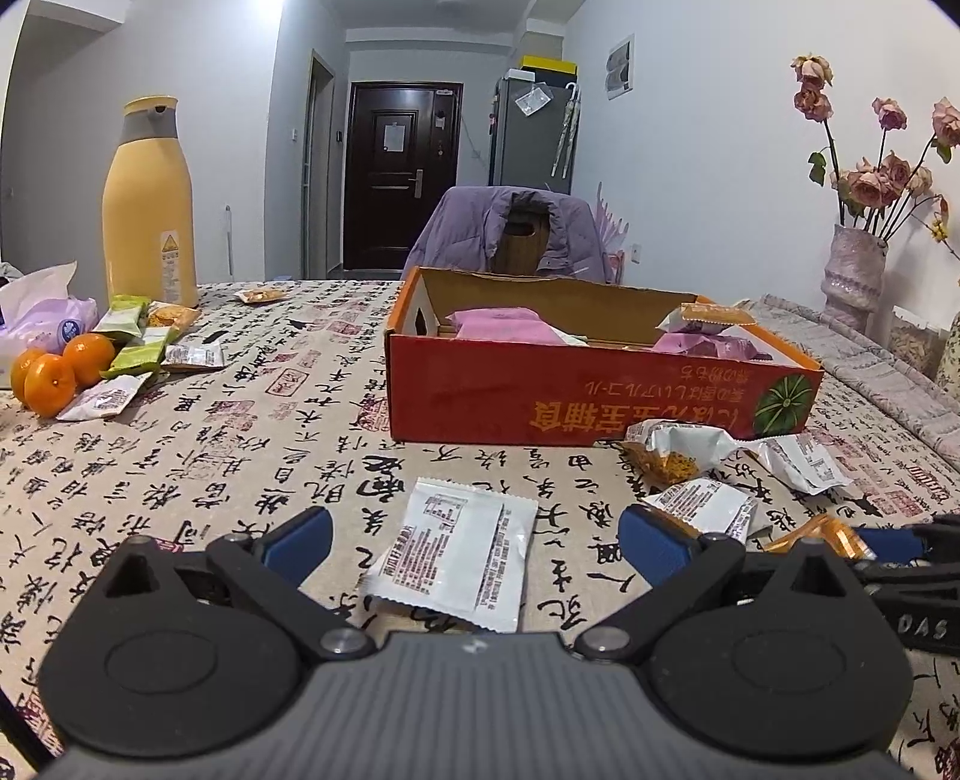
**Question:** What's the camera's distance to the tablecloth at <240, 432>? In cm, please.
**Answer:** The depth is 26.6 cm.

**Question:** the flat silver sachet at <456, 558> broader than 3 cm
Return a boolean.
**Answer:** true

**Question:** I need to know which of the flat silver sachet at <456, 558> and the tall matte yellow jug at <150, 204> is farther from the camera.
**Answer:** The tall matte yellow jug lies farther out.

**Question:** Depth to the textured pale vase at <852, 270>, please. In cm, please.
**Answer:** 58.1 cm.

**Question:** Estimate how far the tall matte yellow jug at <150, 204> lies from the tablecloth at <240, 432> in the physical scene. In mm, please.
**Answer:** The distance is about 390 mm.

